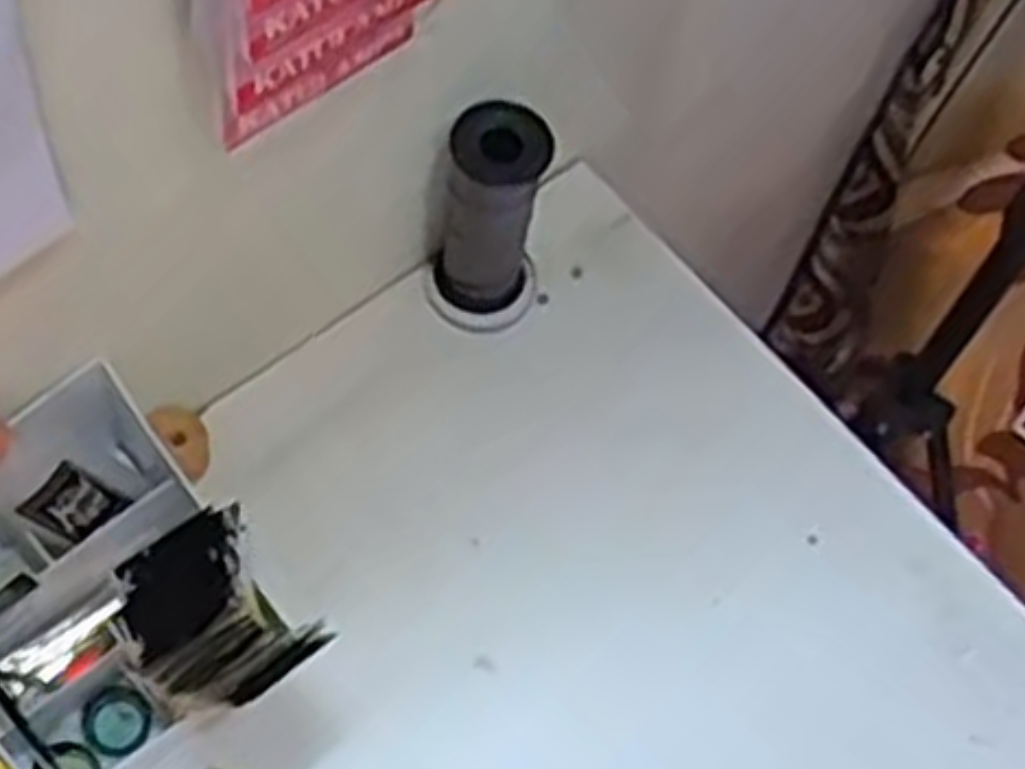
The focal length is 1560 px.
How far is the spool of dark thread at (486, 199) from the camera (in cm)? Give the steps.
Edge pixels: (511, 100), (467, 316)
Physical size ≈ 11.3 cm
Size in the image = sqrt((511 - 467)^2 + (316 - 100)^2) = 220 px
Depth = focal length * physical size / size in the image = 1560 * 11.3 / 220 = 80.1 cm
